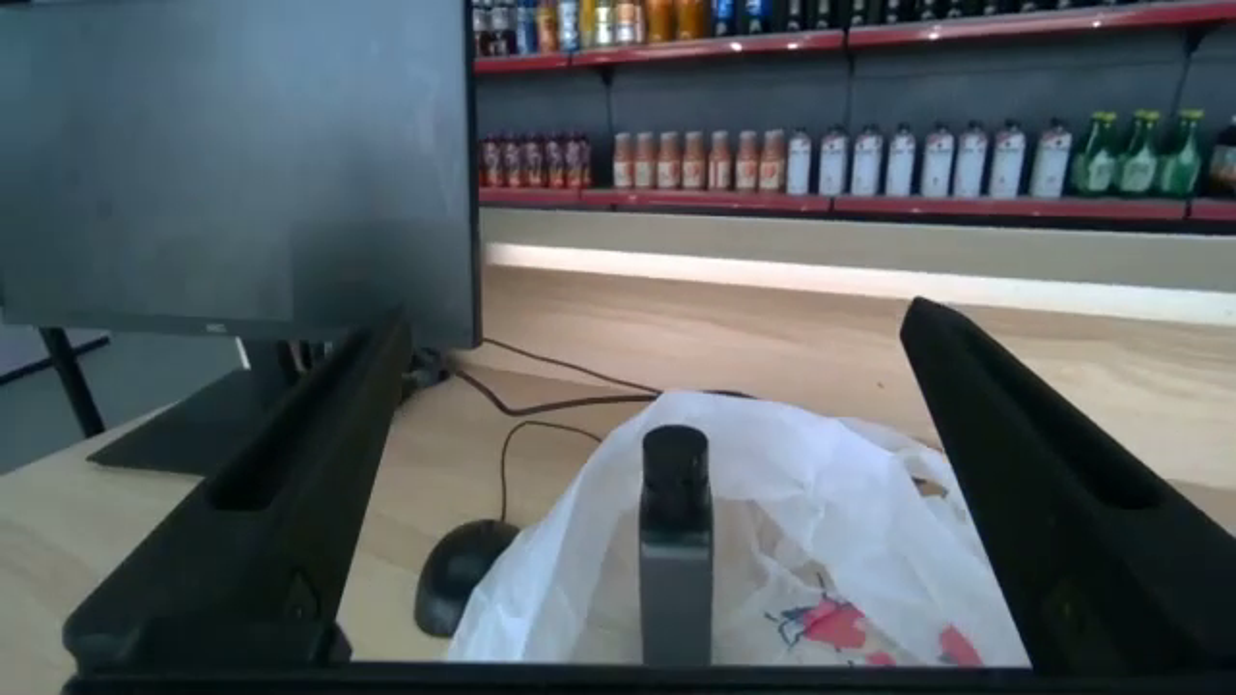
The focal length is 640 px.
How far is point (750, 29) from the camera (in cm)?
165.6
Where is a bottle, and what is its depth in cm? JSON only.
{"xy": [674, 551], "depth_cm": 29.3}
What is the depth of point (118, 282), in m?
0.57
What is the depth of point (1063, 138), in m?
1.53
